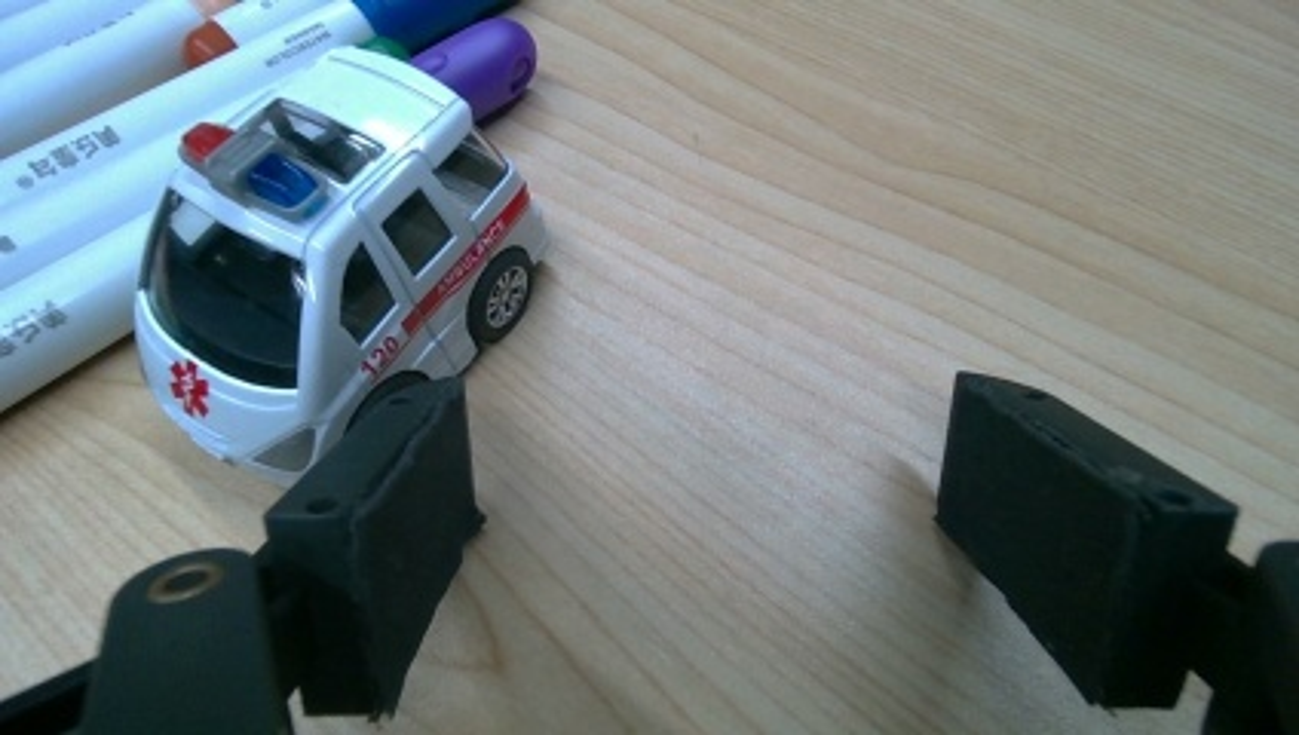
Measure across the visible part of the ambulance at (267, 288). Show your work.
Real span ≈ 6.0 cm
Opposite edges: (146, 366), (492, 146)
Apparent span = sqrt((492 - 146)^2 + (366 - 146)^2) = 410 px
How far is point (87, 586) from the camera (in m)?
0.10
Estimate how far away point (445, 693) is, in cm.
9.2
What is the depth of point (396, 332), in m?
0.10
